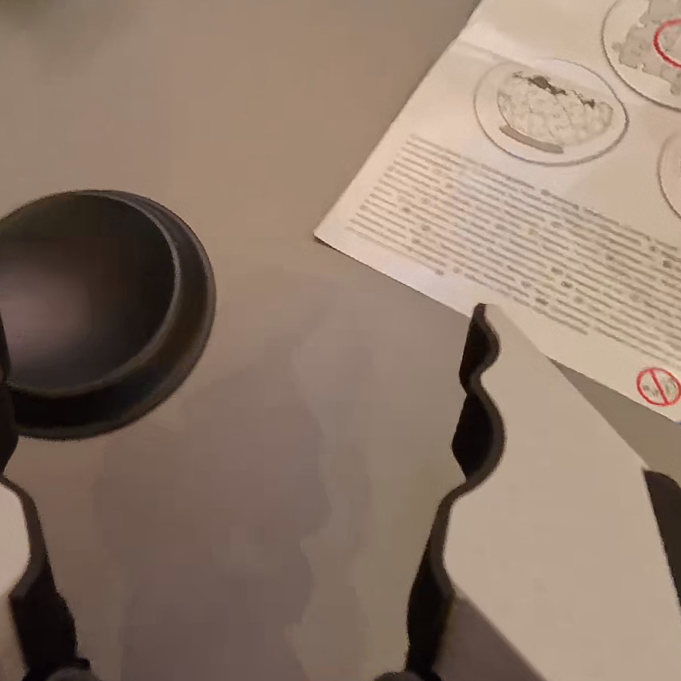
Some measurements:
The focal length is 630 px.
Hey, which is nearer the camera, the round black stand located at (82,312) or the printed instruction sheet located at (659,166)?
The round black stand

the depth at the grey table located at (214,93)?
Roughly 23.8 cm

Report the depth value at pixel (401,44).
Roughly 25.3 cm

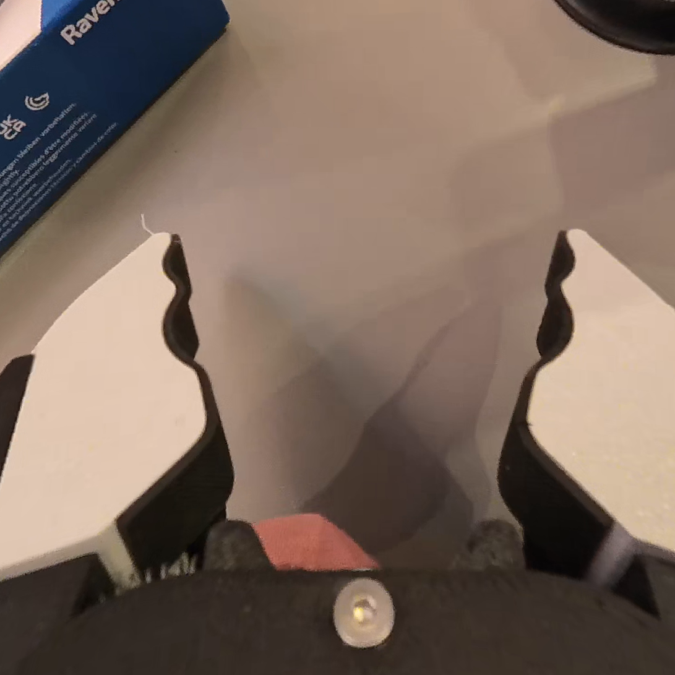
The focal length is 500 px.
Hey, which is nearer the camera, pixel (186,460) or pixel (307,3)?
Pixel (186,460)

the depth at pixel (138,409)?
Roughly 7.9 cm

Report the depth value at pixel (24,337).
Roughly 16.8 cm

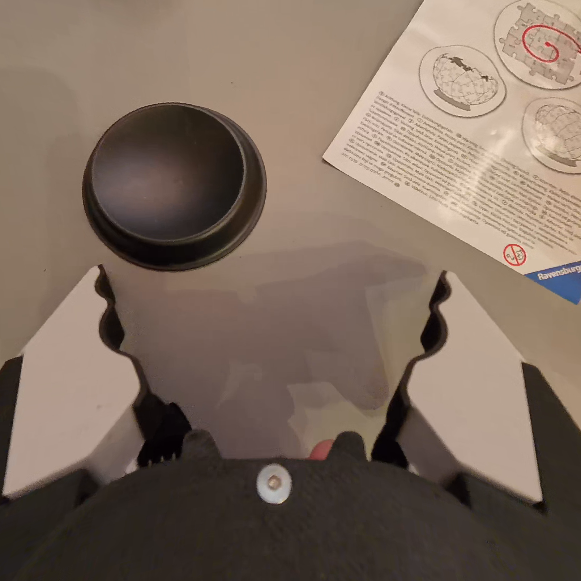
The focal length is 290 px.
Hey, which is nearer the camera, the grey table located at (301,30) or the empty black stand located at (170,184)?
The empty black stand

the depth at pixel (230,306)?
Roughly 13.9 cm

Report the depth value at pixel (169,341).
Roughly 13.3 cm

